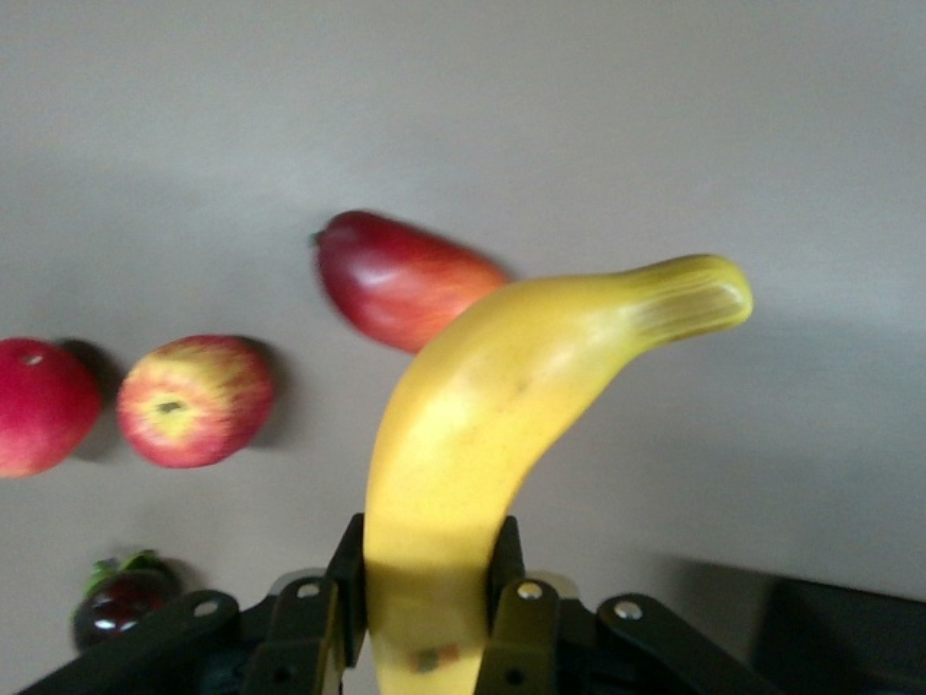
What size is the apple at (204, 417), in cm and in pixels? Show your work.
True size ≈ 6.9 cm
Endpoints: (167, 343), (225, 458)
Size in the image = √((225 - 167)² + (458 - 343)²) = 129 px
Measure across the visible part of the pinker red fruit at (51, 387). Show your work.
True size ≈ 7.1 cm
Endpoints: (51, 343), (51, 466)
Size in the image = 466 - 343 = 123 px
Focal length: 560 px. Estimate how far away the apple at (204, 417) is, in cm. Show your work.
Distance from the camera = focal length · true size / size in the image = 560 · 6.9 / 129 = 30.0 cm
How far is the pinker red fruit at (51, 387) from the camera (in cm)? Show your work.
Distance from the camera = focal length · true size / size in the image = 560 · 7.1 / 123 = 32.3 cm
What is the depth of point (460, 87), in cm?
30.5
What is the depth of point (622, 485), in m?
0.334
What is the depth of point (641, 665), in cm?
9.8
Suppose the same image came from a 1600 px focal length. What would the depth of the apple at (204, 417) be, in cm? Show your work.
Distance from the camera = focal length · true size / size in the image = 1600 · 6.9 / 129 = 85.6 cm
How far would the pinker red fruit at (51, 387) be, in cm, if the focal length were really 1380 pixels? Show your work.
Distance from the camera = focal length · true size / size in the image = 1380 · 7.1 / 123 = 79.7 cm
